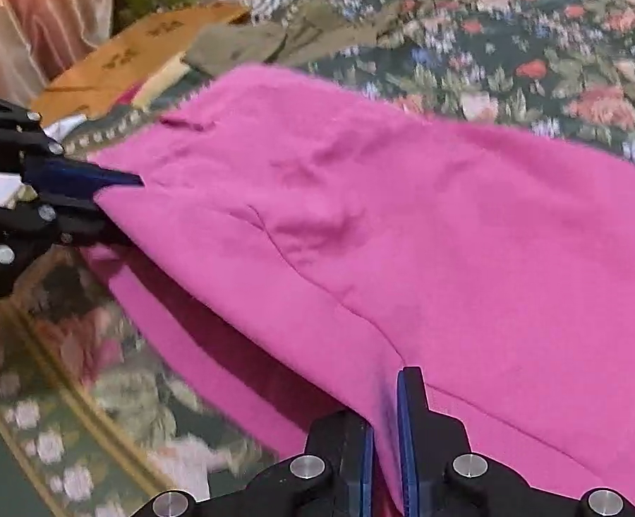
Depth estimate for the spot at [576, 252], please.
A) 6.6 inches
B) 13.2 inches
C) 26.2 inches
A)
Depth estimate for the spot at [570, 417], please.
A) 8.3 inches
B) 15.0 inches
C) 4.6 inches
C)
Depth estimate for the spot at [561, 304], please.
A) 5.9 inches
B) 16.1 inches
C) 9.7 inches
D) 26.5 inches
A)
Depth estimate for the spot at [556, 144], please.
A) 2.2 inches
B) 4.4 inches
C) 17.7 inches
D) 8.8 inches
D)
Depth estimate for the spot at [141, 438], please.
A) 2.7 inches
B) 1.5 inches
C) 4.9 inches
C)
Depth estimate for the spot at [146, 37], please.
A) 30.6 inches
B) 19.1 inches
A)
